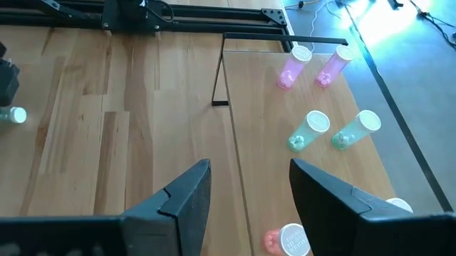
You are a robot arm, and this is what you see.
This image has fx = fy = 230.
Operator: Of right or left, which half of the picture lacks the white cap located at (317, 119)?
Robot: left
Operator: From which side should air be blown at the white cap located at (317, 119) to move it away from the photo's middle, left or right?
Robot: left
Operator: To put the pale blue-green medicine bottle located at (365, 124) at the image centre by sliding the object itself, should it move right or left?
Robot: left
